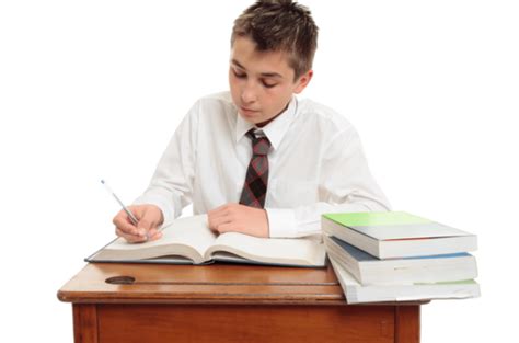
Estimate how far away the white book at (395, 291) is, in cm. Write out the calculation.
Opposite edges: (334, 272), (480, 294)
Physical size ≈ 30.8 cm
Size in the image = sqrt((480 - 334)^2 + (294 - 272)^2) = 148 px
Focal length ≈ 570 px
Depth = focal length * physical size / size in the image = 570 * 30.8 / 148 = 118.6 cm
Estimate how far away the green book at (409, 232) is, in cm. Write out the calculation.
Opposite edges: (326, 235), (476, 235)
Physical size ≈ 32.7 cm
Size in the image = 476 - 326 = 150 px
Depth = focal length * physical size / size in the image = 570 * 32.7 / 150 = 124.3 cm
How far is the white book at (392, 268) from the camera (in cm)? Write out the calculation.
Opposite edges: (328, 256), (478, 275)
Physical size ≈ 32.1 cm
Size in the image = sqrt((478 - 328)^2 + (275 - 256)^2) = 151 px
Depth = focal length * physical size / size in the image = 570 * 32.1 / 151 = 121.2 cm
